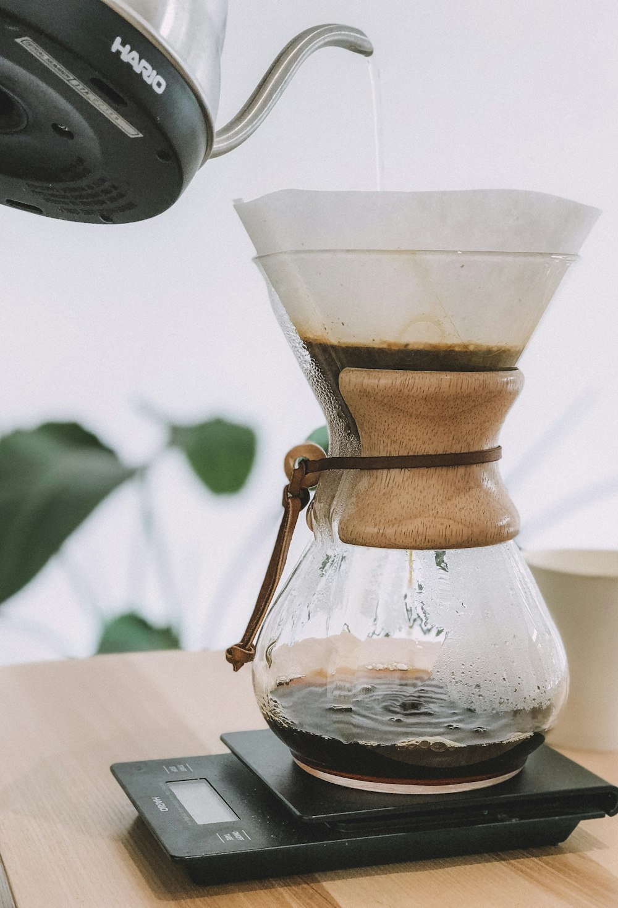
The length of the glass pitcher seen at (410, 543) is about twenty-four centimetres.
